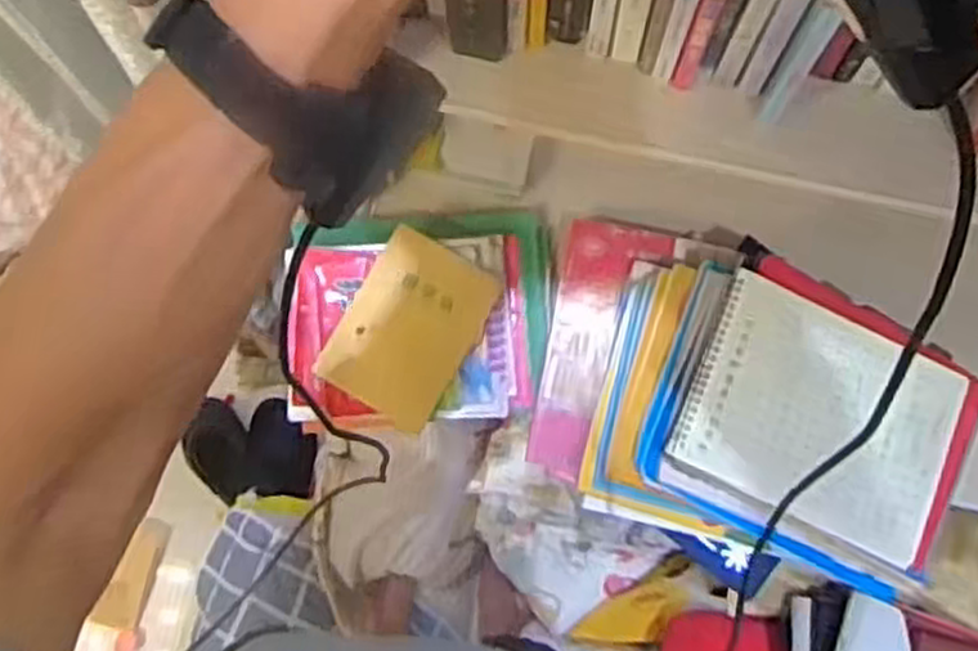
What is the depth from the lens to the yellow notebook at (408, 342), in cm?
100.7
